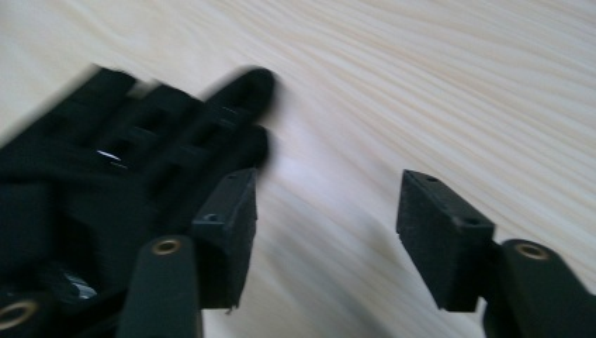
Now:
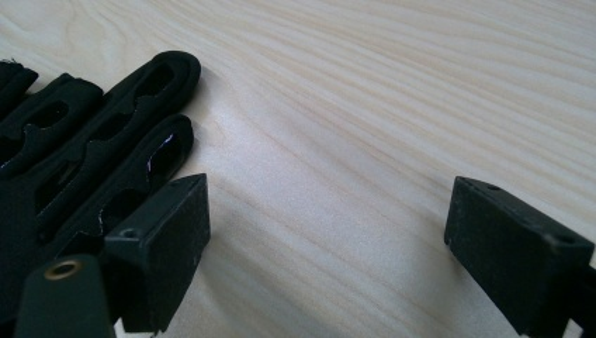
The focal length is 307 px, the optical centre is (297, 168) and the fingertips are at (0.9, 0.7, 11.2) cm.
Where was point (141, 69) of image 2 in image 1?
[229, 83]
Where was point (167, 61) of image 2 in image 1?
[252, 77]
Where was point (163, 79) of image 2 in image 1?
[245, 92]
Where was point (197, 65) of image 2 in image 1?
[277, 82]
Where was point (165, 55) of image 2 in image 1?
[252, 73]
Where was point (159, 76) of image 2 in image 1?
[243, 90]
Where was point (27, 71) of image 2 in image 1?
[129, 77]
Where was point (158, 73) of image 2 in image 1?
[244, 88]
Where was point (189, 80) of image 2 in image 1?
[269, 96]
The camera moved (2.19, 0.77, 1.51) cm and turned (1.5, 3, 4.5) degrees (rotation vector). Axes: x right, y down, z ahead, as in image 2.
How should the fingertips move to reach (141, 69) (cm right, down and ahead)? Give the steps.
In image 1: (229, 83)
Lens distortion: small
Corrected for the turn = (229, 83) rotated by (-1.5, -3, -4.5) degrees = (206, 97)
Disparity in x = 206 - 141 = 65 px
Pixels from centre = 206 - 297 = -91 px
Depth = (focal length × move right - pixels from centre × move ahead) / disparity = (307 × 2.19 - (-91) × 1.51) / 65 = (672.33 - (-137.41)) / 65 = 809.74 / 65 = 12.5 cm
Right of the camera = (x - centre x) × depth / focal length = (141 - 297) × 12.5 / 307 = -6.4 cm
Down from the camera = (y - centre y) × depth / focal length = (69 - 168) × 12.5 / 307 = -4.0 cm
From the fingertips = (right, down, depth) - fingertips = (-6.4, -4.0, 12.5) - (0.9, 0.7, 11.2) = (-7.3, -4.7, 1.3) cm
Between the fingers? no
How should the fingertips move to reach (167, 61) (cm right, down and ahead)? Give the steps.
In image 1: (252, 77)
Lens distortion: small
Corrected for the turn = (252, 77) rotated by (-1.5, -3, -4.5) degrees = (229, 89)
Disparity in x = 229 - 167 = 62 px
Pixels from centre = 229 - 297 = -68 px
Depth = (focal length × move right - pixels from centre × move ahead) / disparity = (307 × 2.19 - (-68) × 1.51) / 62 = (672.33 - (-102.68)) / 62 = 775.01 / 62 = 12.5 cm
Right of the camera = (x - centre x) × depth / focal length = (167 - 297) × 12.5 / 307 = -5.3 cm
Down from the camera = (y - centre y) × depth / focal length = (61 - 168) × 12.5 / 307 = -4.4 cm
From the fingertips = (right, down, depth) - fingertips = (-5.3, -4.4, 12.5) - (0.9, 0.7, 11.2) = (-6.2, -5.1, 1.3) cm
Between the fingers? no
